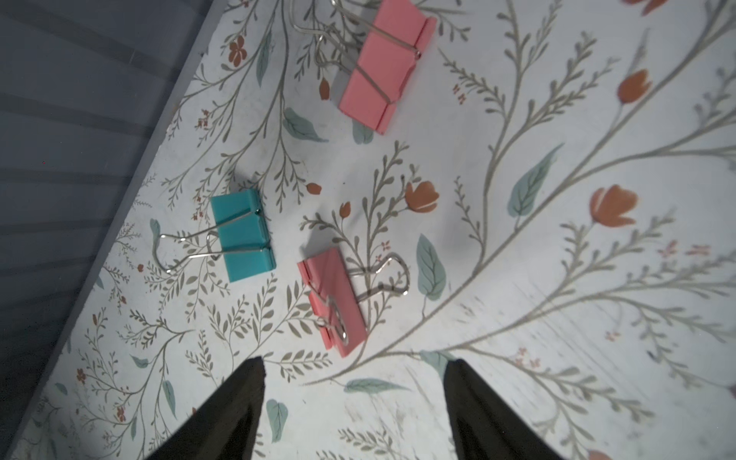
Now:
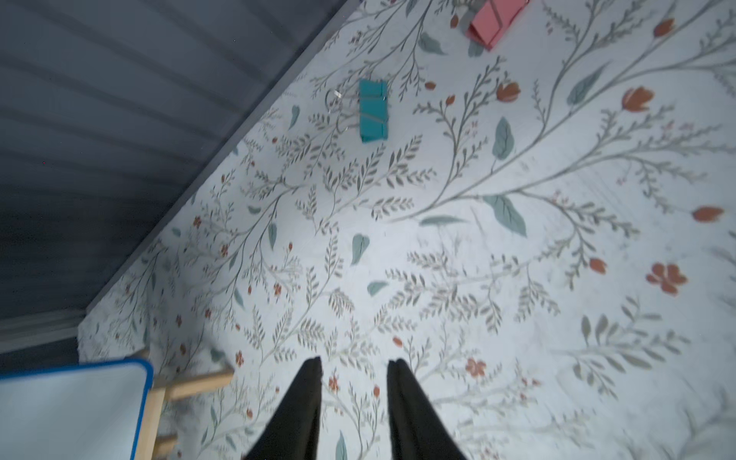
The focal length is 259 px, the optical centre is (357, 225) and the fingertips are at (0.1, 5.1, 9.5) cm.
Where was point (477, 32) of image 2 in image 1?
[354, 116]
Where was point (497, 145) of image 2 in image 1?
[423, 278]
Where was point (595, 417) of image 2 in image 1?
out of view
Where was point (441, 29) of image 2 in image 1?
[309, 102]
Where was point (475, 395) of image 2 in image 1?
out of view
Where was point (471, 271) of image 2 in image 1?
out of view
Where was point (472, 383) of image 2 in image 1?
out of view
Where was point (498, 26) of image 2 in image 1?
[384, 101]
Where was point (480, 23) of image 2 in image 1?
[353, 106]
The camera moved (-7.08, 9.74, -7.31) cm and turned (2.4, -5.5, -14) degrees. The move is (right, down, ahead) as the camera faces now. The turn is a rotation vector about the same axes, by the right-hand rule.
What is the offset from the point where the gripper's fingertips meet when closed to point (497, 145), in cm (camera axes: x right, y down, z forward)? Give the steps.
Same point in image 1: (423, 278)
Lens distortion: small
With the camera's turn undone = (423, 278) rotated by (-2.4, 5.5, 14) degrees = (434, 309)
Shift in y = 309 − 145 = 164 px
Pixels from centre = 309 − 225 = 84 px
Depth = (focal length × move down − pixels from centre × move ahead) / shift = (259 × 9.74 − 84 × (-7.31)) / 164 = (2522.66 − (-614.04)) / 164 = 3136.7 / 164 = 19.1 cm
Right of the camera ≈ 10.4 cm
Down from the camera ≈ -5.5 cm
Offset = (right, down, depth) − fingertips = (10.4, -5.5, 19.1) − (0.1, 5.1, 9.5) = (10.3, -10.6, 9.6) cm
Between the fingers? no
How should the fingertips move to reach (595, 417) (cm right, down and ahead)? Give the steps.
Same point in image 1: out of view, so can't triangulate
Depth ≈ 16.7 cm
Right of the camera ≈ 15.4 cm
Down from the camera ≈ 11.6 cm
Offset = (right, down, depth) − fingertips = (15.4, 11.6, 16.7) − (0.1, 5.1, 9.5) = (15.3, 6.5, 7.2) cm
Between the fingers? no
